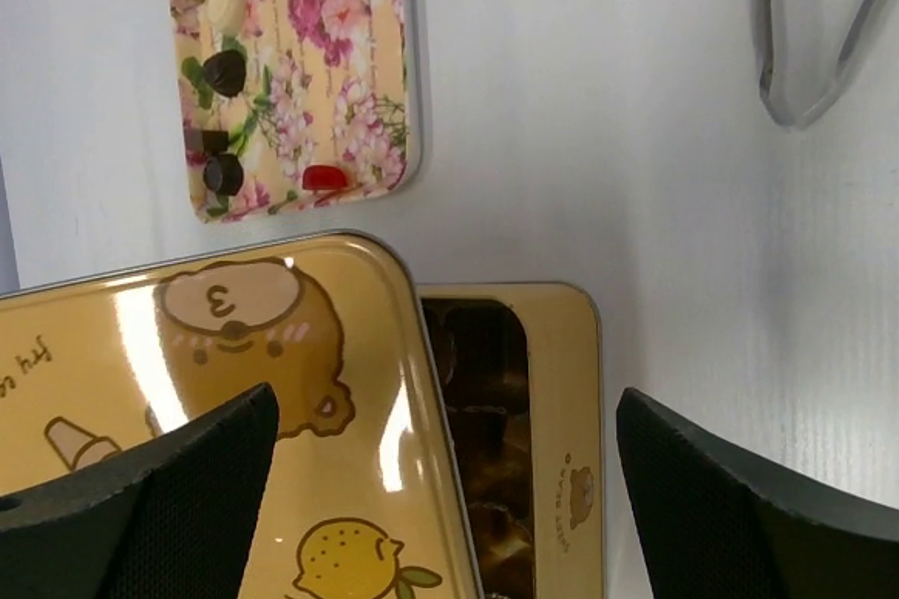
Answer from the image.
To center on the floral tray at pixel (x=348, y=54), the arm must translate left.
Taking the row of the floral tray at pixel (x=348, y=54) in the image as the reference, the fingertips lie below it.
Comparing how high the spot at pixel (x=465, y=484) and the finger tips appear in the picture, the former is lower.
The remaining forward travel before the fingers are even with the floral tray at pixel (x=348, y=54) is 245 mm.
